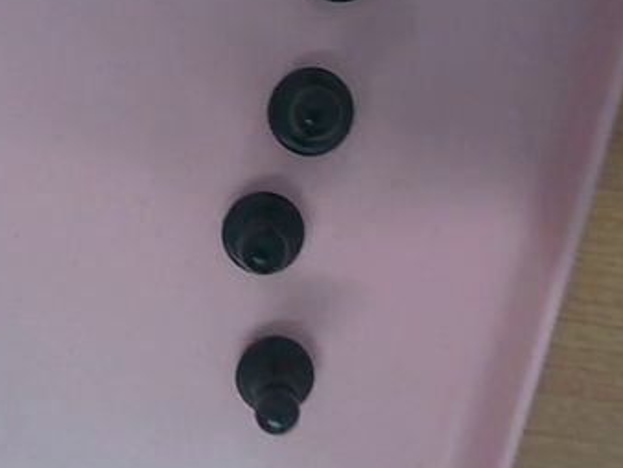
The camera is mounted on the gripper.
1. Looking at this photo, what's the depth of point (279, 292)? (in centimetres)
14.3 cm
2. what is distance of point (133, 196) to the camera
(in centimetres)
13.8 cm
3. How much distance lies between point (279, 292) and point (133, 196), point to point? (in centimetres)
3.4 cm
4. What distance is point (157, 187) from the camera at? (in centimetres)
13.8 cm
